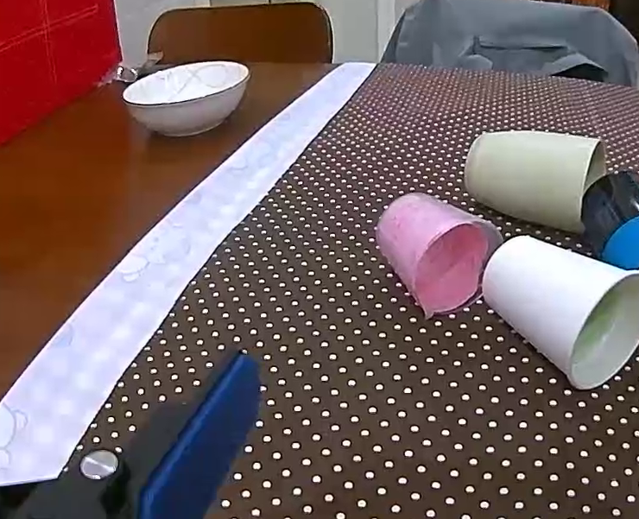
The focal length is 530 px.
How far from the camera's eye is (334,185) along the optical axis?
1.629 ft

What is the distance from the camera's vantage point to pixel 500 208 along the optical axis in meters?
0.414

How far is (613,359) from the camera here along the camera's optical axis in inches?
10.91

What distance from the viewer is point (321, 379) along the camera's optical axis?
12.13 inches

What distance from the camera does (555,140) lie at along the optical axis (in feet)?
1.234

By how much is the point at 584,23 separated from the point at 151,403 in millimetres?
999

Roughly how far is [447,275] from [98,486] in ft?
0.937

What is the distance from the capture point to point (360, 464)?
0.838ft

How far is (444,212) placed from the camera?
337 mm

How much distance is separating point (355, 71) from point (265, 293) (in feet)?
1.738

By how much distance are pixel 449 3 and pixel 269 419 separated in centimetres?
94.1

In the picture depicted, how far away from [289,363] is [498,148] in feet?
0.772

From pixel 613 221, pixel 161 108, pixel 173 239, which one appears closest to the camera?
pixel 613 221

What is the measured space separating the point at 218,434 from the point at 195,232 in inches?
14.28

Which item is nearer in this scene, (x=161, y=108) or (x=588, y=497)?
(x=588, y=497)

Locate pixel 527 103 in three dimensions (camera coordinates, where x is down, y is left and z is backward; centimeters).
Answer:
(-20.8, -27.1, -64.6)

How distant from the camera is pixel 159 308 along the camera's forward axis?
373mm

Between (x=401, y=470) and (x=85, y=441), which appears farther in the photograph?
(x=85, y=441)

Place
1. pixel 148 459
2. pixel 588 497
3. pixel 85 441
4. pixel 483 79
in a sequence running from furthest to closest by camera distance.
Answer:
pixel 483 79 > pixel 85 441 > pixel 588 497 > pixel 148 459

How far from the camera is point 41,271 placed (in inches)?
16.63

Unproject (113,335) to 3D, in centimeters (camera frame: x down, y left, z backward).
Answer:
(5.4, 14.7, -35.3)

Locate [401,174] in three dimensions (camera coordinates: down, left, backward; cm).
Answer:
(-8.1, -7.8, -50.3)
